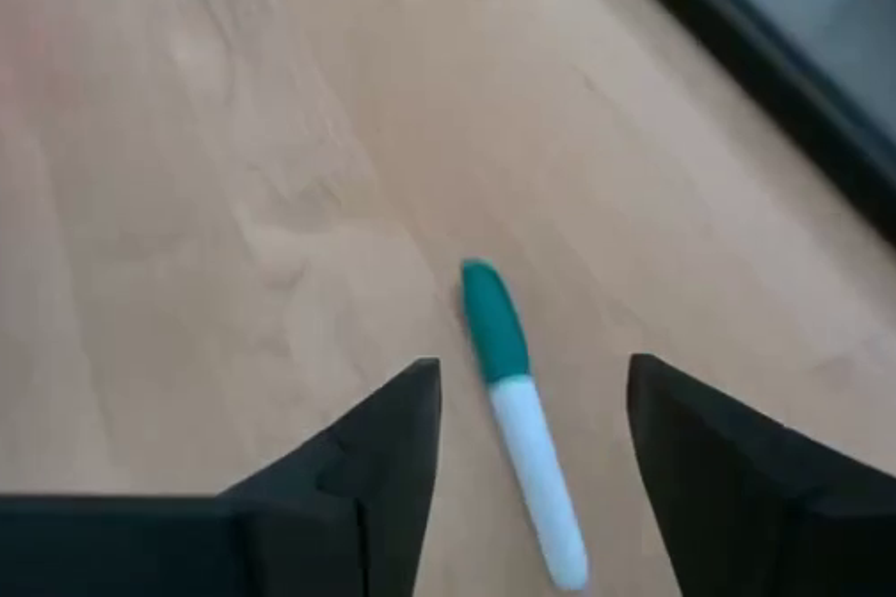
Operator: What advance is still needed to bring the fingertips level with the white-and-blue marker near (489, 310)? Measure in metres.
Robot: 0.059 meters
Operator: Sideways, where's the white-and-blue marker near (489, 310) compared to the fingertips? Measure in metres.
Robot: Left: 0.006 meters
